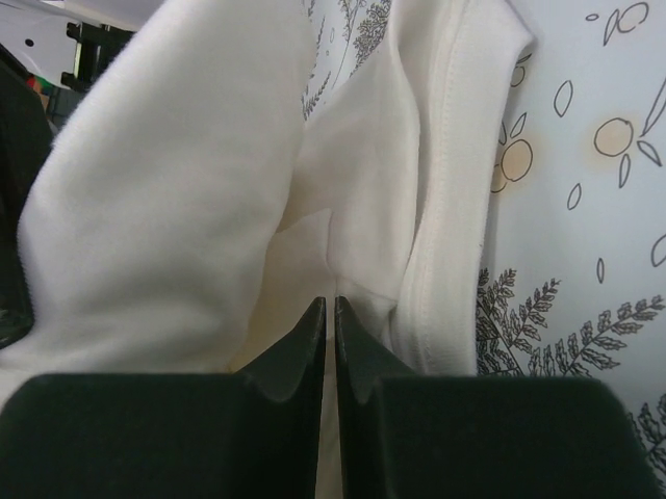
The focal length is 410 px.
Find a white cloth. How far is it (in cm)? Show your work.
Pixel: (170, 181)
Edges: (29, 199), (487, 199)
Size in the image = 487 − 29 = 458 px
Physical size ≈ 10.7 cm
Depth = focal length × physical size ÷ size in the image = 410 × 10.7 ÷ 458 = 9.6 cm
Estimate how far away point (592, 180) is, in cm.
9.2
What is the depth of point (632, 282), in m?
0.082
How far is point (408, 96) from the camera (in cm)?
13.9
